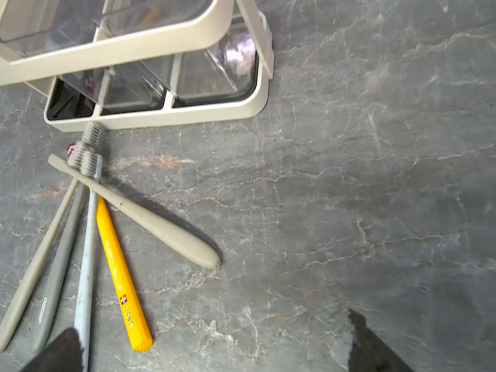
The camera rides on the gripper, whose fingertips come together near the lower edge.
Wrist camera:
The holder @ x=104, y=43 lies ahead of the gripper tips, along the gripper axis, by 13 centimetres.
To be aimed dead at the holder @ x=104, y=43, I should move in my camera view up.
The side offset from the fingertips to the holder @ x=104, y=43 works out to 6 centimetres to the left.
